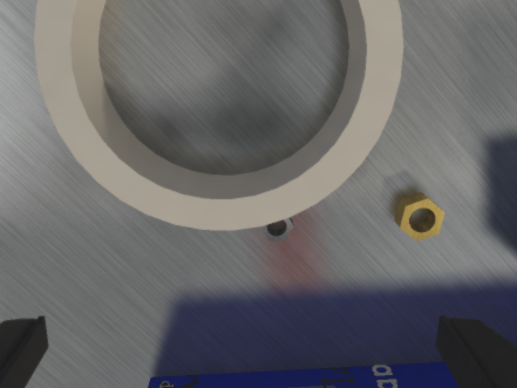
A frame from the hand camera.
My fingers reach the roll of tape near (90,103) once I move four centimetres left, four centimetres up and five centimetres forward.
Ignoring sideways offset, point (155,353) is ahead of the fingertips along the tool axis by six centimetres.
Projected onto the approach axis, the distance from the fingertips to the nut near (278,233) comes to six centimetres.
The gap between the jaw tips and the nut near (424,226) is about eight centimetres.
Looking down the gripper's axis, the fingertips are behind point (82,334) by six centimetres.
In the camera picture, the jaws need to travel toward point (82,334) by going down.
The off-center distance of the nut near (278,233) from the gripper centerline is one centimetre right.
